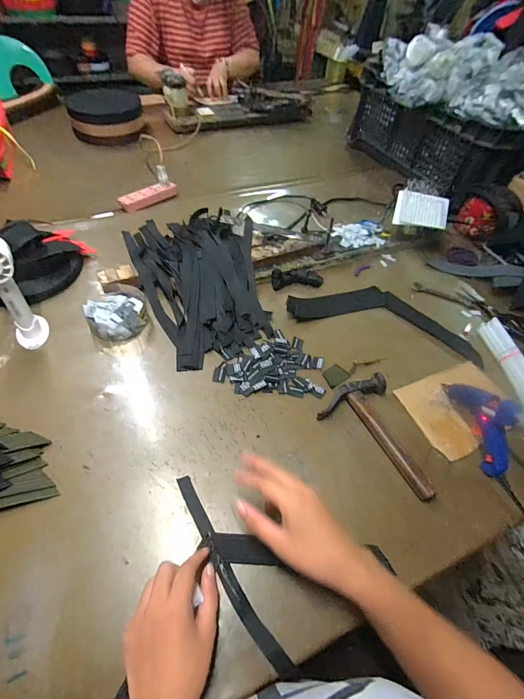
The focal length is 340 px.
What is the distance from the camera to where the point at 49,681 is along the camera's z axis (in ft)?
0.94

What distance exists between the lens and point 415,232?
791 millimetres

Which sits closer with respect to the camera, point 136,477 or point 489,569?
point 136,477

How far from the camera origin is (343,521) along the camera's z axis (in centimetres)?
42.8

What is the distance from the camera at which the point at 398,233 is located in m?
0.79

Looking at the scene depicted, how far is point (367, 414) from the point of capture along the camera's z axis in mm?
495

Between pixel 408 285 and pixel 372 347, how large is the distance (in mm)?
206

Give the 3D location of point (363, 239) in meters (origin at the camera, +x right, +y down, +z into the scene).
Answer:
(0.222, -0.237, 0.781)

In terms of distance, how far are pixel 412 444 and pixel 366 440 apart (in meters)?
0.07

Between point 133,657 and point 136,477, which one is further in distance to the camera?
point 136,477

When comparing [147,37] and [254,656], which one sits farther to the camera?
[147,37]

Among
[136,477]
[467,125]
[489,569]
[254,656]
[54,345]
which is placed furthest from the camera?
[467,125]

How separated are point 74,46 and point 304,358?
256.3cm

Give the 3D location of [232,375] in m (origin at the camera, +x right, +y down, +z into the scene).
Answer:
(-0.047, 0.045, 0.534)

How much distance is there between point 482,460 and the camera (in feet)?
1.56

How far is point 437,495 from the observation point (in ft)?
1.45

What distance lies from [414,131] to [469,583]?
43.92 inches

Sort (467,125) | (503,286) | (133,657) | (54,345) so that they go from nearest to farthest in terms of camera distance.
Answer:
(133,657), (54,345), (503,286), (467,125)

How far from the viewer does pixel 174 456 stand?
17.44 inches

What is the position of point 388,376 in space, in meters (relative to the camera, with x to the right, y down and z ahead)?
(0.211, 0.049, 0.575)

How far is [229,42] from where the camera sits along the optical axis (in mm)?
1480

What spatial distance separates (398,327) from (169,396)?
0.43 m

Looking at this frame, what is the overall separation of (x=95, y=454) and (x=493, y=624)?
826 mm
